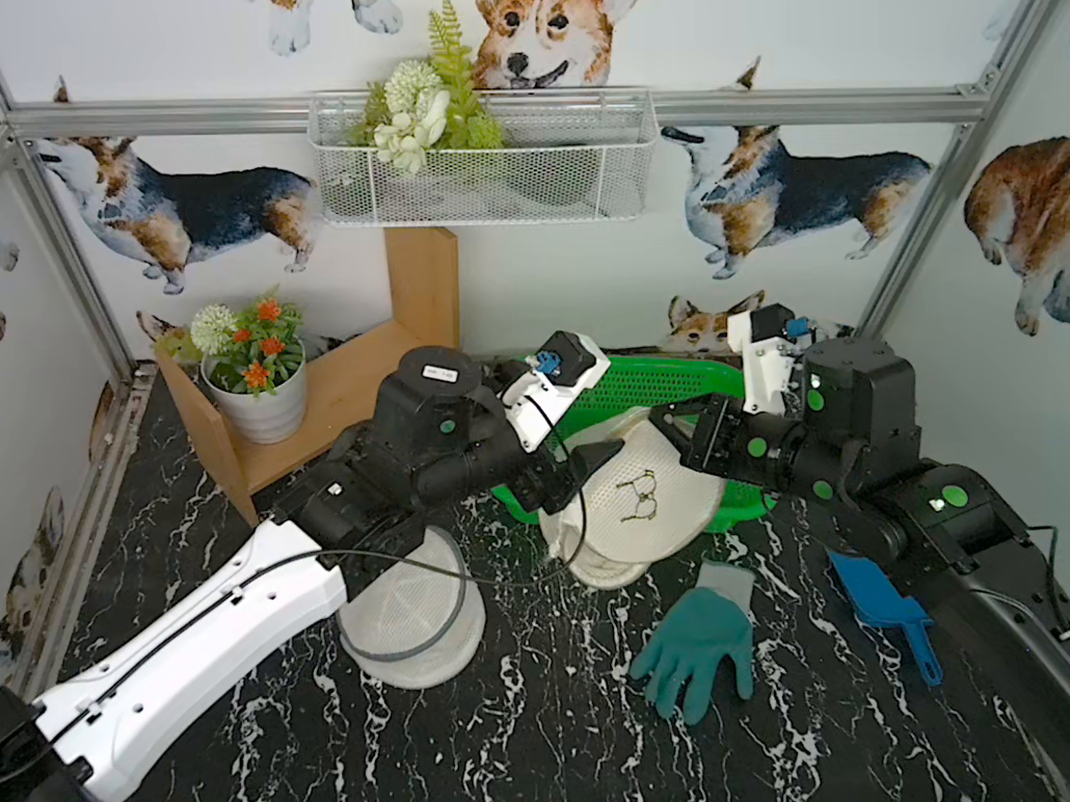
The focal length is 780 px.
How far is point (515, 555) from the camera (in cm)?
101.2
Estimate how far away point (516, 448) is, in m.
0.597
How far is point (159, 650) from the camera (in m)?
0.447
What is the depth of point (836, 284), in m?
1.177
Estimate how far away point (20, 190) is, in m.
0.985
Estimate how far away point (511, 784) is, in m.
0.836
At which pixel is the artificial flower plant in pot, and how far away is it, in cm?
(252, 358), 94.2 cm
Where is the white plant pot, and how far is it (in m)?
(274, 416), 0.991 m
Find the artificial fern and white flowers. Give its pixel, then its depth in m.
(420, 108), 0.803 m
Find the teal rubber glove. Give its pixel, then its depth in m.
(709, 623), 0.952 m
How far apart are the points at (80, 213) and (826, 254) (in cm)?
105.9
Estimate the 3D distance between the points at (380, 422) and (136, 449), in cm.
74.8
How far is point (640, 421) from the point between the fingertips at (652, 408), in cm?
2.0
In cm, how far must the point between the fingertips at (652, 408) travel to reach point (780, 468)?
14.6
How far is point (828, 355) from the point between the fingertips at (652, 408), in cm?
19.7
